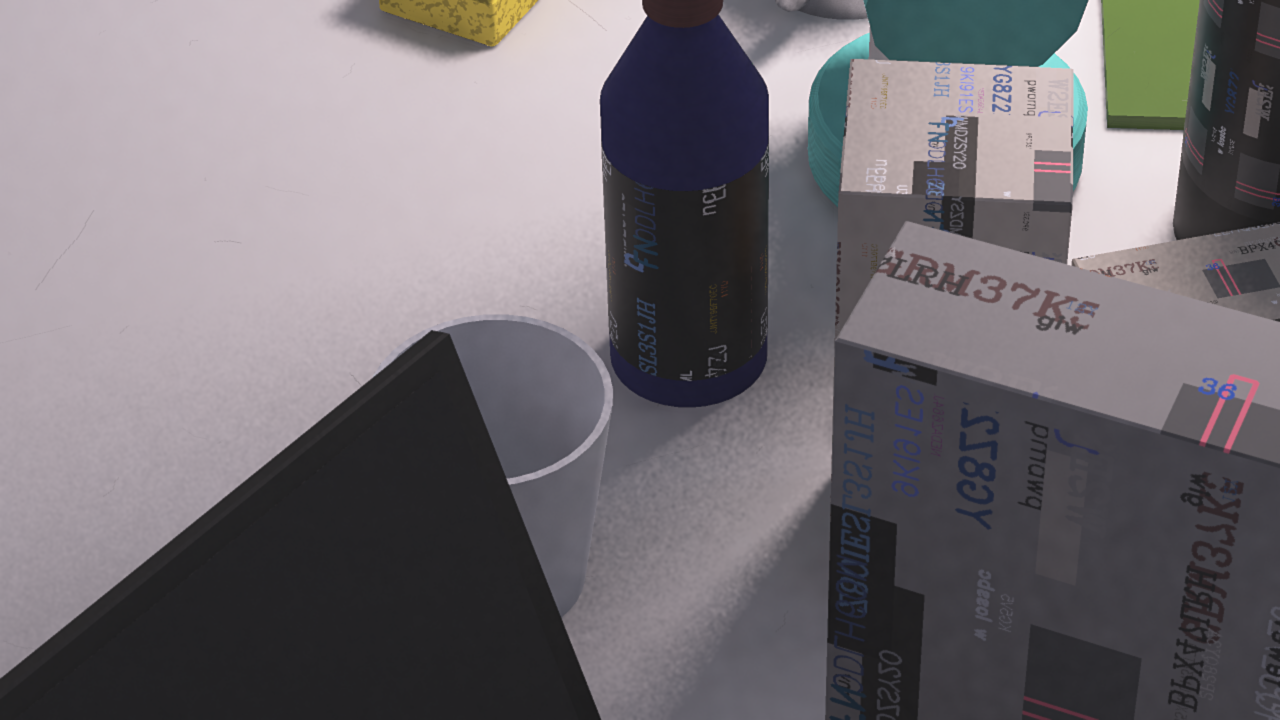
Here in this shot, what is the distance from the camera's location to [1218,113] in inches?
49.67

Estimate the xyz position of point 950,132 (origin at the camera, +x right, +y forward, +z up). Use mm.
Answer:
(105, 1069, 77)

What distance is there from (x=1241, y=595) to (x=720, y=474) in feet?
1.300

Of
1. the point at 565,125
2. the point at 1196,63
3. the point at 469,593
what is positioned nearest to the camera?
the point at 469,593

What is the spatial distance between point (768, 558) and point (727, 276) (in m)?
0.110

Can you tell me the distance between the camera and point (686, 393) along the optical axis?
4.136 feet

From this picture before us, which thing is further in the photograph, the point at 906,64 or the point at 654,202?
the point at 654,202

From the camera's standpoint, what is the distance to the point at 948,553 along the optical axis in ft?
2.969

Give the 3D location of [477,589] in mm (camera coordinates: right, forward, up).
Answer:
(-52, 1011, -73)

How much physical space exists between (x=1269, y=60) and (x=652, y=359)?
0.876 feet

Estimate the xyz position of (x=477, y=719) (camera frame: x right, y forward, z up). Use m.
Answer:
(-0.052, 1.019, -0.116)

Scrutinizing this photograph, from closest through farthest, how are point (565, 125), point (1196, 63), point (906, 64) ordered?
point (906, 64) < point (1196, 63) < point (565, 125)

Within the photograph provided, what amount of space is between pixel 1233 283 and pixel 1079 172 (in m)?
0.156

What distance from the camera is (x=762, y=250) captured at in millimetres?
1234

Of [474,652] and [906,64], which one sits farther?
[906,64]

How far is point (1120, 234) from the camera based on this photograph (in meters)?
1.336

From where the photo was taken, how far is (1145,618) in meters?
0.888

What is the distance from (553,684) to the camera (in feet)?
3.418

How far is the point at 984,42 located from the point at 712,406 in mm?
182

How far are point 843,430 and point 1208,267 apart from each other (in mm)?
369

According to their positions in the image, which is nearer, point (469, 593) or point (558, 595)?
point (469, 593)

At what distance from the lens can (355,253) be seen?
4.392ft

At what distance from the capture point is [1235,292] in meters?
1.206
